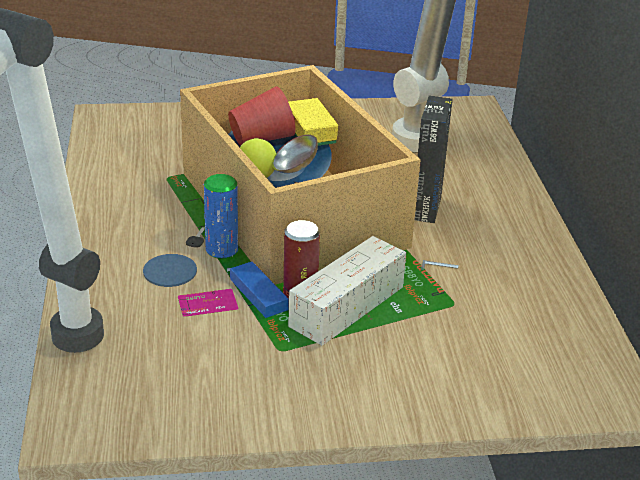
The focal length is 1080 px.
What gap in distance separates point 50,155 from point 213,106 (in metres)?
0.59

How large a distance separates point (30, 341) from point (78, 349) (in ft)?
4.81

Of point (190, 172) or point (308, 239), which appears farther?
point (190, 172)

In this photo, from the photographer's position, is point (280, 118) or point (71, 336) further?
point (280, 118)

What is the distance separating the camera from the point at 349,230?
5.627 ft

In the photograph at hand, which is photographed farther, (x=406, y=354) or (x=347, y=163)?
(x=347, y=163)

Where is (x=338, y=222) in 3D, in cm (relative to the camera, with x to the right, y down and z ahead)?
(2.9, -2.8, 169.6)

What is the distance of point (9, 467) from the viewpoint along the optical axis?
254.9cm

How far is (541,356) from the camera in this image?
5.181 ft

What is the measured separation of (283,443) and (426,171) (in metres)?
0.60

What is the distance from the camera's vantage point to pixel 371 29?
327.0 cm

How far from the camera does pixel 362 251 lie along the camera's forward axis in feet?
5.47

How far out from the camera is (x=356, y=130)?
6.090 ft

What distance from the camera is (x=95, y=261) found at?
4.929ft

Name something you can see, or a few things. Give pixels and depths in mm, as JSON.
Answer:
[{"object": "can", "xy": [300, 253], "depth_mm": 1587}, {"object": "box", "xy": [346, 290], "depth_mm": 1581}]

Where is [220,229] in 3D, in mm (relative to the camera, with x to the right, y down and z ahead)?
(-159, -17, 1719)

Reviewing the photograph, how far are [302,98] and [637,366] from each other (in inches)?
31.15

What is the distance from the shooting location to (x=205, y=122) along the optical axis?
5.903 ft
